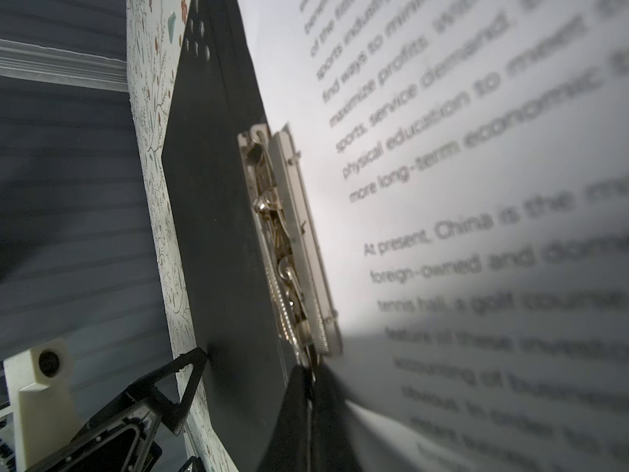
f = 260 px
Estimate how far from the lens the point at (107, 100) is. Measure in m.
0.604 meters
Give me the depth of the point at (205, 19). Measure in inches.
5.5 inches
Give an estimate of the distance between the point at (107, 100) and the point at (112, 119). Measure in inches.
1.7 inches
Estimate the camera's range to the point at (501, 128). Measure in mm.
42 millimeters
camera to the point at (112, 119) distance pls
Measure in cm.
60.5 centimeters
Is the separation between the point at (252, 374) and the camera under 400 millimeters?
yes
